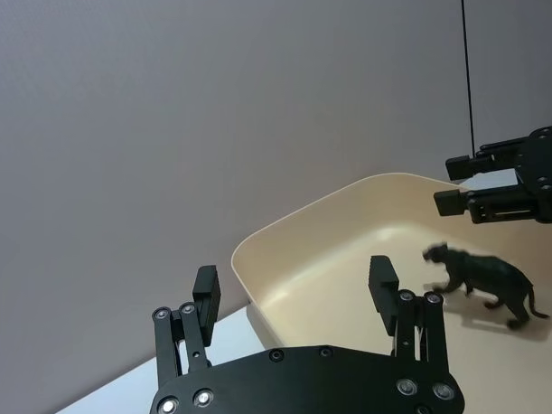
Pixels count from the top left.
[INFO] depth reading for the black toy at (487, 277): 274 mm
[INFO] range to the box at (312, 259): 426 mm
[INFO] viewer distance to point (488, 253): 356 mm
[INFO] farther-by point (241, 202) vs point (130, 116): 73 mm
